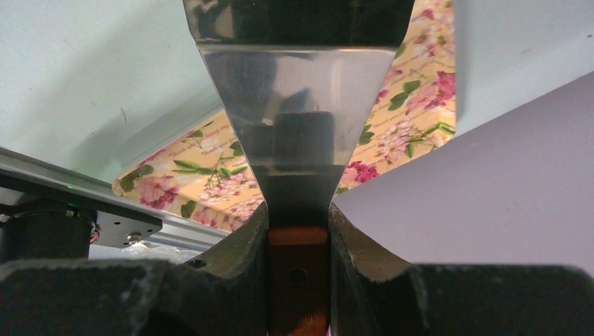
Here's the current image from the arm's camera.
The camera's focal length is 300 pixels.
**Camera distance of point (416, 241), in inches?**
16.3 in

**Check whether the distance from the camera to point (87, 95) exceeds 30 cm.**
no

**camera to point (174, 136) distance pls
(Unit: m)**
0.239 m

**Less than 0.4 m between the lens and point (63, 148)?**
yes

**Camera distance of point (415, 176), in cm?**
44.4 cm

